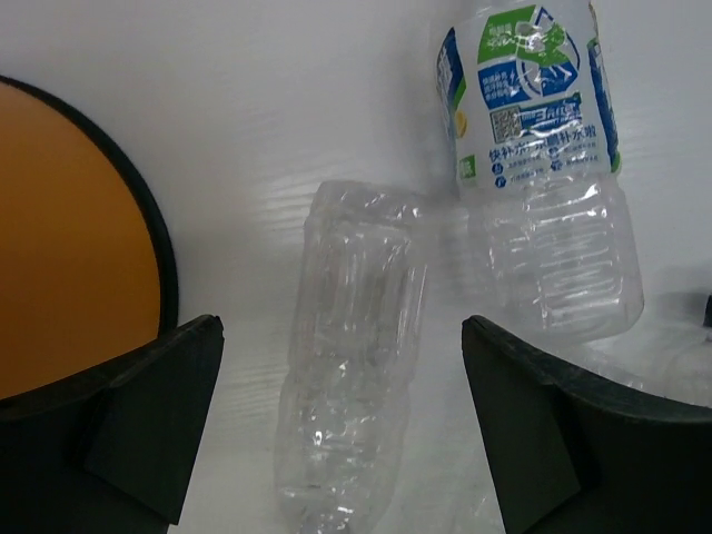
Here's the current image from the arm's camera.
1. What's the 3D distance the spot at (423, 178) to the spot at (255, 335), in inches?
My estimate is 4.9 inches.
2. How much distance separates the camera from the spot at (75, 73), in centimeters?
22.7 centimeters from the camera.
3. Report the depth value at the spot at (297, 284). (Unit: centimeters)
Somewhere near 23.9 centimeters.
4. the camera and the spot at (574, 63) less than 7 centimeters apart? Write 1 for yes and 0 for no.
0
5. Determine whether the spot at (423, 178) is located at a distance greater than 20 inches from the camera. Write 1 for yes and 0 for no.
0
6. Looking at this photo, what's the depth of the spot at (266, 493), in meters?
About 0.256 meters.
